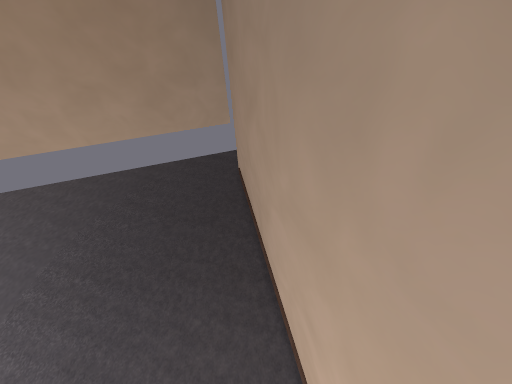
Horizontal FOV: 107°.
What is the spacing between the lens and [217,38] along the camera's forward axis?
6.338 feet

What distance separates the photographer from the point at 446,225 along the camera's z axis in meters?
0.20

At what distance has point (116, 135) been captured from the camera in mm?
2421

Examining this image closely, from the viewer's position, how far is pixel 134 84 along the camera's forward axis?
204.6cm

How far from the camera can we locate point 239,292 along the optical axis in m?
1.43

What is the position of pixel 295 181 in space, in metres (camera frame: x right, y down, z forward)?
(0.123, -0.033, 0.588)

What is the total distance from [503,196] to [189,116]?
2.76 metres

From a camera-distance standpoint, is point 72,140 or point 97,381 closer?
point 97,381

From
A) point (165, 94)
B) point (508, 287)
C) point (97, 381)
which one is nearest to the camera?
point (508, 287)

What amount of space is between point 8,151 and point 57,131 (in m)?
0.65

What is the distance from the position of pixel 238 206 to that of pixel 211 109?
1.44 m

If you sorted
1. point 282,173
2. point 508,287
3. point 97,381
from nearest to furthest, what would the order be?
point 508,287 < point 282,173 < point 97,381

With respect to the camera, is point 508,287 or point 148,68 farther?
point 148,68

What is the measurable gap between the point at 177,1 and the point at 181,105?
3.098 feet

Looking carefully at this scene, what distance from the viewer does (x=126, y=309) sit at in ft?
4.48

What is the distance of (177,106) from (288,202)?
226.4cm

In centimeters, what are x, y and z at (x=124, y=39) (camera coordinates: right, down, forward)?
(-122.0, -141.5, 175.2)

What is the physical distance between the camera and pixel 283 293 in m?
1.19

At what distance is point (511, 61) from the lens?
0.14 m

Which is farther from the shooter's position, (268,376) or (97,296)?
(97,296)

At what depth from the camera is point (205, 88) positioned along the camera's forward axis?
7.454 ft

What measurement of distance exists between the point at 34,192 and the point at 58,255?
93.3 cm

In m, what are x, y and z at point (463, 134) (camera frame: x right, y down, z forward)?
(0.188, -0.052, 0.171)
